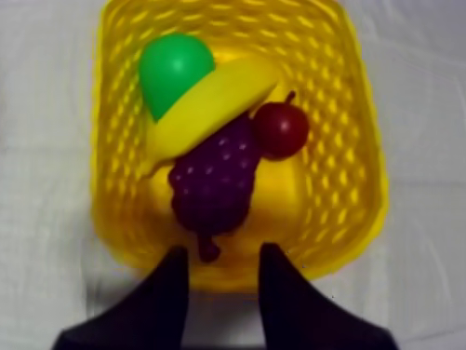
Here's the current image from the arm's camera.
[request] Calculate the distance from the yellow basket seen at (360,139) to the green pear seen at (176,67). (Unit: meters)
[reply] approximately 0.141 m
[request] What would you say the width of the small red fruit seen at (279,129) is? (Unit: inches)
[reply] approximately 1.7 in
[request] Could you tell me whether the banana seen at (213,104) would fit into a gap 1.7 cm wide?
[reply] no
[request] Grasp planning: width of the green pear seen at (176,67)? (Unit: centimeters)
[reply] approximately 5.7 cm
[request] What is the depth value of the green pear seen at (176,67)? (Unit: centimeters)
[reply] approximately 25.0 cm
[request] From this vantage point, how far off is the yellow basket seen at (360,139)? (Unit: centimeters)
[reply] approximately 24.4 cm
